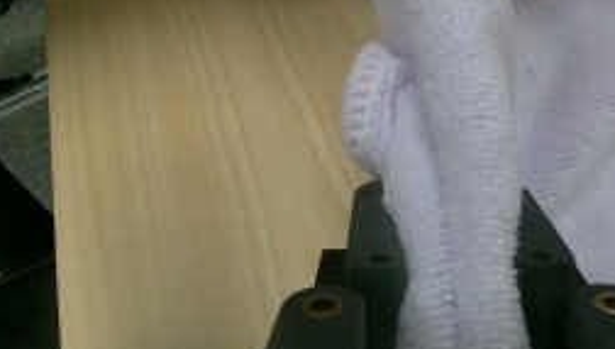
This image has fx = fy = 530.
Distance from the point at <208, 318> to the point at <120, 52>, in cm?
11.7 cm
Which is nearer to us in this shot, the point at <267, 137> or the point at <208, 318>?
the point at <208, 318>
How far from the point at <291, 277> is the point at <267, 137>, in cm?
4.7 cm
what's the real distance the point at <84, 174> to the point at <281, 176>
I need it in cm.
7.0 cm
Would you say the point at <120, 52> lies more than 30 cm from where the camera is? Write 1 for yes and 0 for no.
0
